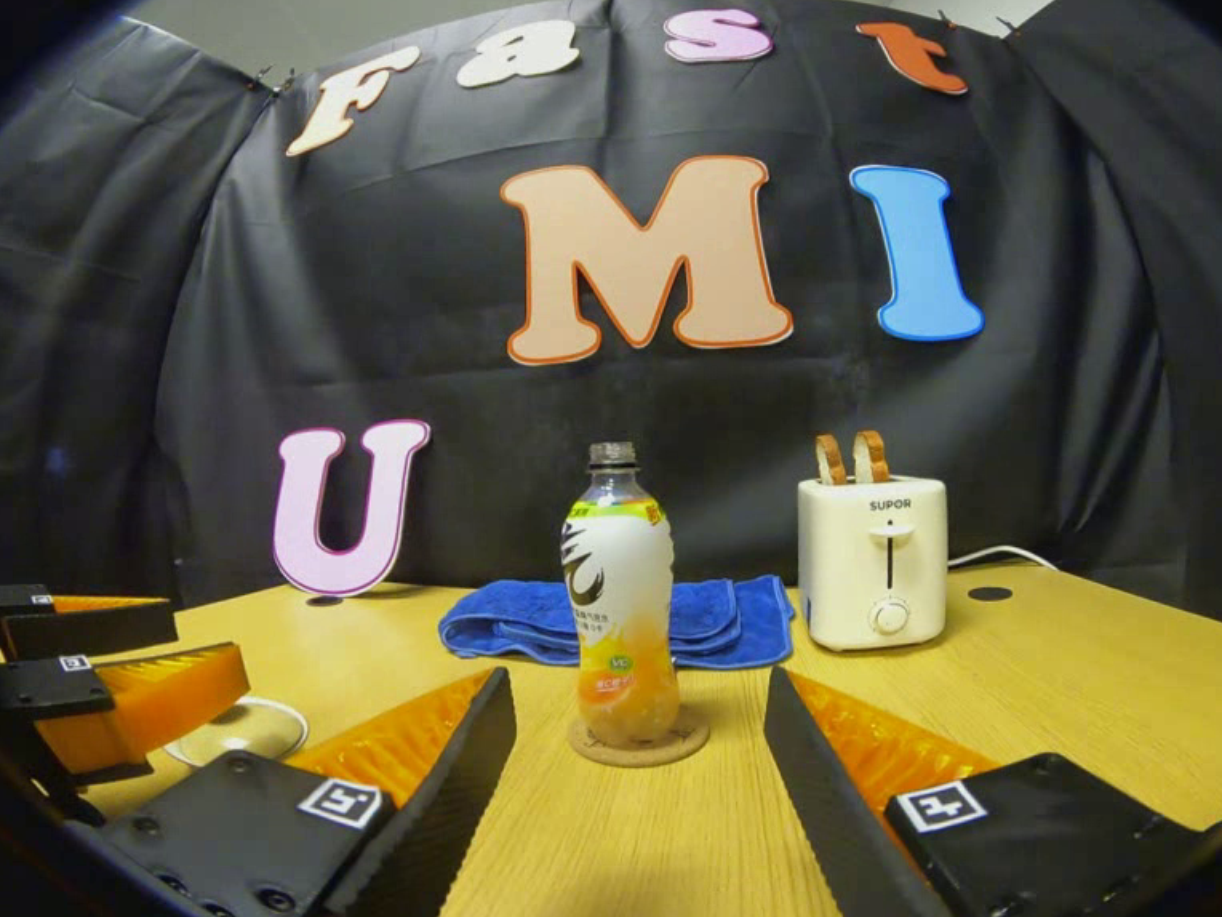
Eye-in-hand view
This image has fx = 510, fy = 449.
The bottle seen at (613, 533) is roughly 56 mm across.
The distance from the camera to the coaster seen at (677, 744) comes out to 282 mm.
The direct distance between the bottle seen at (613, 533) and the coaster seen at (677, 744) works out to 170 mm.
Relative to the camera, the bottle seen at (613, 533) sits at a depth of 265 mm.
